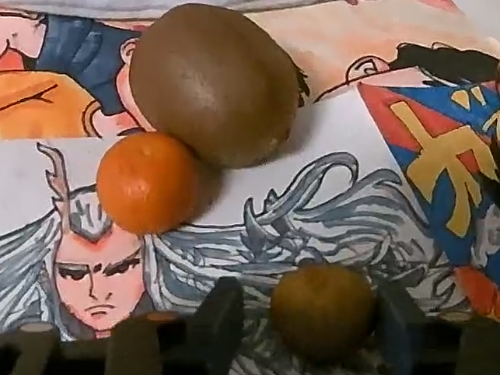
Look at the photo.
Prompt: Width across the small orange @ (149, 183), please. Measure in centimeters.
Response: About 3.4 centimeters.

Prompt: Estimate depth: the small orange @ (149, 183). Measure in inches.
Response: About 6.8 inches.

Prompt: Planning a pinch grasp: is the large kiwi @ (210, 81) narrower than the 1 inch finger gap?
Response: No.

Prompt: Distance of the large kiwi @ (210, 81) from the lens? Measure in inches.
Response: About 7.3 inches.

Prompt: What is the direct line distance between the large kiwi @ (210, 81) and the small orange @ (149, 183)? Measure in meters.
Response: About 0.039 meters.

